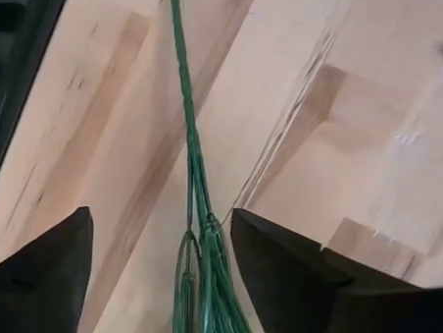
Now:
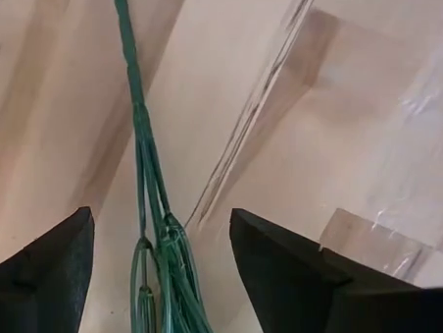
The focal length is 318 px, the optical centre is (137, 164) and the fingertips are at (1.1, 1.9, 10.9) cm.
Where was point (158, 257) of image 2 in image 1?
[200, 247]
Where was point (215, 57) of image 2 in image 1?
[249, 95]
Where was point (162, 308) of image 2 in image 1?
[200, 290]
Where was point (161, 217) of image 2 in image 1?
[204, 215]
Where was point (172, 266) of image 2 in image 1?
[212, 253]
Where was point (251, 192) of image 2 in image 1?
[275, 201]
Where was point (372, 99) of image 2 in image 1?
[373, 132]
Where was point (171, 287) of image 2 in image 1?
[210, 271]
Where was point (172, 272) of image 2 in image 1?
[212, 258]
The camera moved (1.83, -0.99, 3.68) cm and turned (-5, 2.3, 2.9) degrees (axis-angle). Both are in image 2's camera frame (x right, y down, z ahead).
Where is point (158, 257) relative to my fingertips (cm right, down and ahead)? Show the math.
In image 1: (200, 247)
Lens distortion: small
Without the rotation = (200, 247) rotated by (5, -2.3, -2.9) degrees = (189, 215)
Shift in y = 215 - 257 = -42 px
Pixels from centre = 215 - 164 = 51 px
Depth = (focal length * move down - pixels from centre * move ahead) / shift = (318 * (-0.99) - 51 * 3.68) / (-42) = (-314.82 - 187.68) / (-42) = -502.5 / (-42) = 12.0 cm
Right of the camera = (x - centre x) * depth / focal length = (158 - 137) * 12.0 / 318 = 0.8 cm
Down from the camera = (y - centre y) * depth / focal length = (257 - 164) * 12.0 / 318 = 3.5 cm
Offset = (right, down, depth) - fingertips = (0.8, 3.5, 12.0) - (1.1, 1.9, 10.9) = (-0.3, 1.6, 1.1) cm
Between the fingers? no
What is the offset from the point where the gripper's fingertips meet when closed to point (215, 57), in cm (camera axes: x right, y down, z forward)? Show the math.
In image 1: (249, 95)
Lens distortion: small
Without the rotation = (249, 95) rotated by (5, -2.3, -2.9) degrees = (233, 61)
Shift in x = 233 - 215 = 18 px
Pixels from centre = 233 - 137 = 96 px
Depth = (focal length * move right - pixels from centre * move ahead) / shift = (318 * 1.83 - 96 * 3.68) / 18 = (581.94 - 353.28) / 18 = 228.66 / 18 = 12.7 cm
Right of the camera = (x - centre x) * depth / focal length = (215 - 137) * 12.7 / 318 = 3.1 cm
Down from the camera = (y - centre y) * depth / focal length = (57 - 164) * 12.7 / 318 = -4.3 cm
Offset = (right, down, depth) - fingertips = (3.1, -4.3, 12.7) - (1.1, 1.9, 10.9) = (2.0, -6.2, 1.8) cm
Between the fingers? no
